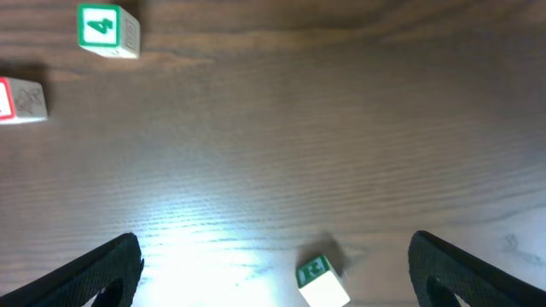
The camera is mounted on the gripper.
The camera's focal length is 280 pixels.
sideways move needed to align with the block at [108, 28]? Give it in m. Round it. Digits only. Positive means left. 0.11
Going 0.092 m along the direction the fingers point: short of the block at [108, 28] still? Yes
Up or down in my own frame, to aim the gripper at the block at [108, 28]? up
